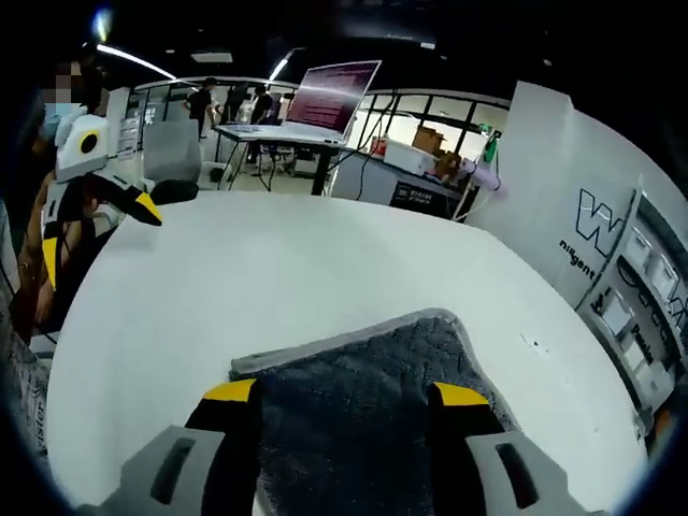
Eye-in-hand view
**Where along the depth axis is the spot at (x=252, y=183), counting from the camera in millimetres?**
The distance between the lens and the spot at (x=252, y=183) is 2947 millimeters.

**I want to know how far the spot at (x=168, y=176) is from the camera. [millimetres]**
From the viewpoint of this photo, the spot at (x=168, y=176) is 994 millimeters away.

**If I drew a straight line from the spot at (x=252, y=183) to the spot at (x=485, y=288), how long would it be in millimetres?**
The spot at (x=252, y=183) and the spot at (x=485, y=288) sit about 3367 millimeters from each other.

